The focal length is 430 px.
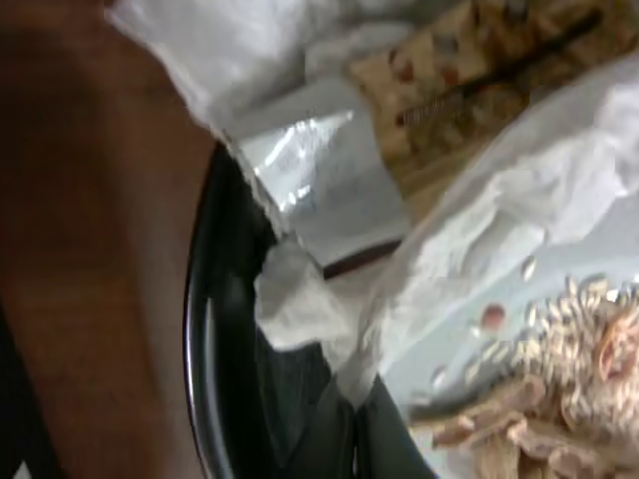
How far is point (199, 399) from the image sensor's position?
12.0 centimetres

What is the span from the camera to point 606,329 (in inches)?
4.99

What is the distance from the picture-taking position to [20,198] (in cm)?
12.5

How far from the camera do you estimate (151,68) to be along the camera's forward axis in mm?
114

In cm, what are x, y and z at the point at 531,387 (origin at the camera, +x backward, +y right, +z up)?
(-13.1, 6.8, -4.7)

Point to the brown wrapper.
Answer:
[466,72]

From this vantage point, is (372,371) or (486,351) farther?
(486,351)

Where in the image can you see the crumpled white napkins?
[573,174]

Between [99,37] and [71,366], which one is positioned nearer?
[99,37]

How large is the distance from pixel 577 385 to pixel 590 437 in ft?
0.057

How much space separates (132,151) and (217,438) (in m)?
0.083

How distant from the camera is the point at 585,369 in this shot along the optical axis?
12.9 cm

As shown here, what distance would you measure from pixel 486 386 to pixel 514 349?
0.016 m

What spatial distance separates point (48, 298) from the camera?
5.29 inches

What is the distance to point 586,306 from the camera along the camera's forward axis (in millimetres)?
126

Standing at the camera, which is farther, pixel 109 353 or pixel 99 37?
pixel 109 353

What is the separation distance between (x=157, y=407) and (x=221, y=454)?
0.033 m

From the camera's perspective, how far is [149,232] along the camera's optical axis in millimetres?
128

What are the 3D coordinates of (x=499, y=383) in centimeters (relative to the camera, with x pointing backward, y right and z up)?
(-13.4, 5.8, -4.7)
